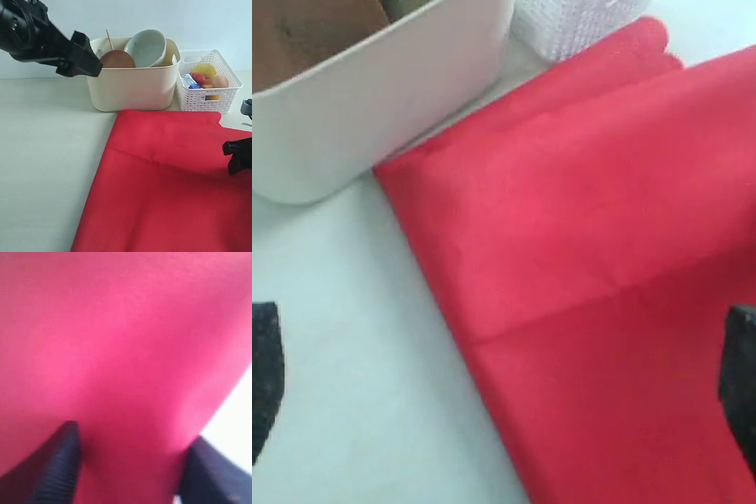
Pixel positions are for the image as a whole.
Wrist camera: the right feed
> For alignment with the bin located at x=361, y=106, is a rightward move of the end effector required? Answer yes or no.
no
> Robot, how far forward along the gripper's pointing direction is the bin located at x=361, y=106 from your fingertips? A rough figure will do. Tell me briefly.
Estimated 10 inches.
